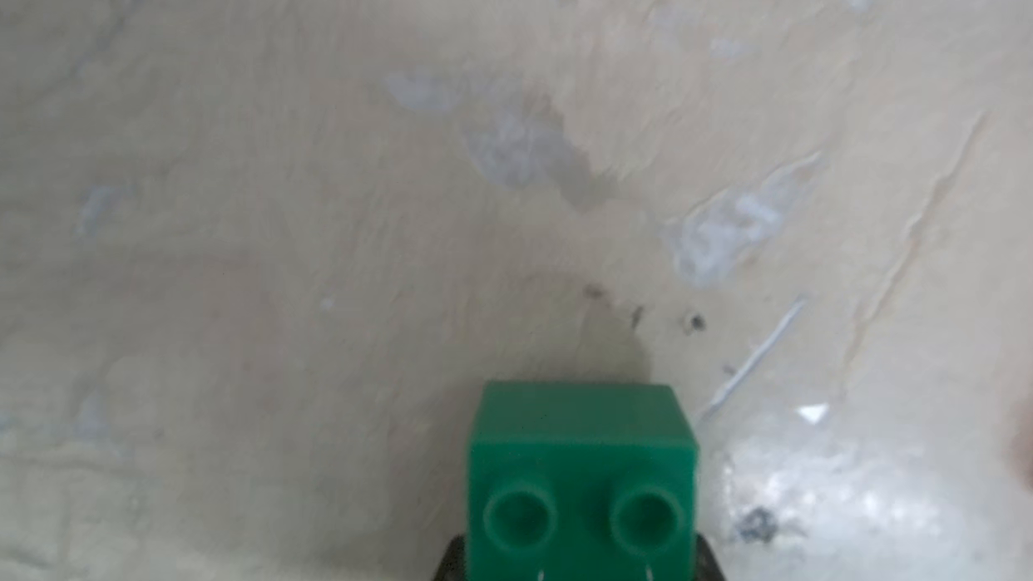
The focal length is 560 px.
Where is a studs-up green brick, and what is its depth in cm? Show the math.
Location: (582, 456)
Edges: (467, 568), (693, 573)
Size in pixels = sqrt((693 - 467)**2 + (573 - 568)**2) = 226 px
True size ~ 3.2 cm
Depth = focal length * true size / size in pixels = 560 * 3.2 / 226 = 7.9 cm
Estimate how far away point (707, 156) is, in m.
0.093
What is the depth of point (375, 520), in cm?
10.4
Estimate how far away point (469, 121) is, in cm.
9.3
